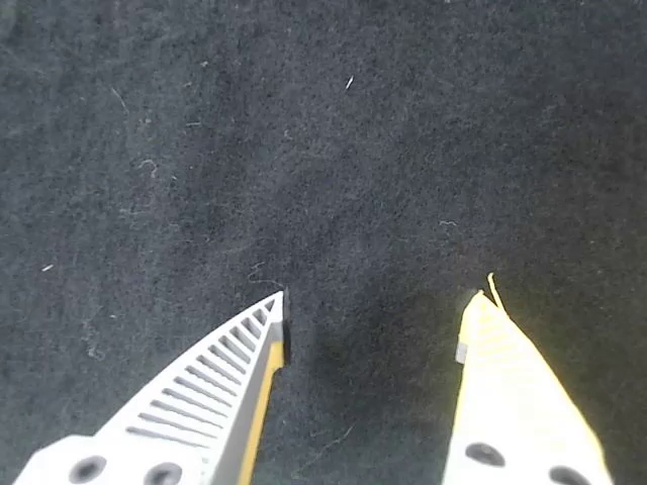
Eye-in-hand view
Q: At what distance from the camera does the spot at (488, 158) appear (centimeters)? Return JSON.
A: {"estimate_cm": 14.0}
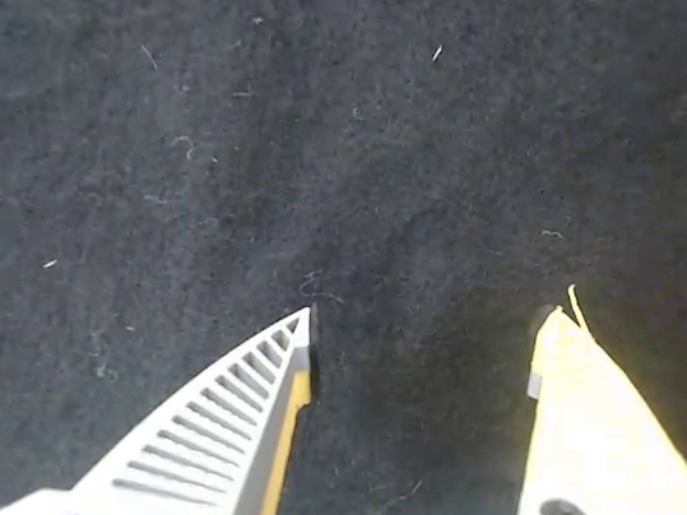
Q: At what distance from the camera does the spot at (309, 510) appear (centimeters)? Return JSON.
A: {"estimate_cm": 14.1}
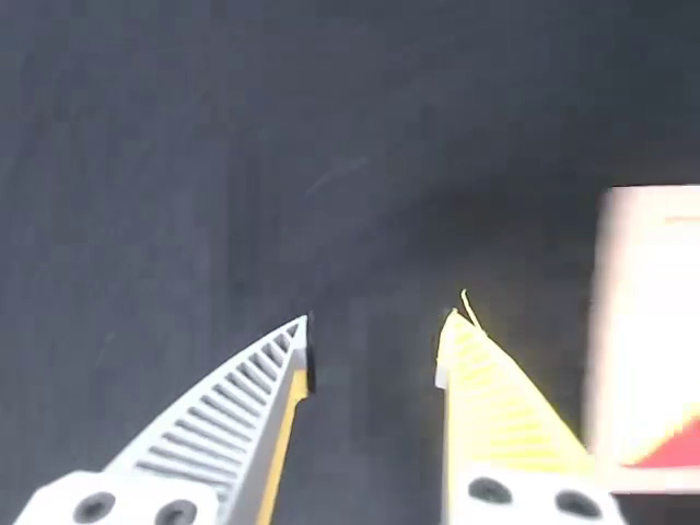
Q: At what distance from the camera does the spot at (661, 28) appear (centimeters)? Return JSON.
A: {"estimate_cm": 16.8}
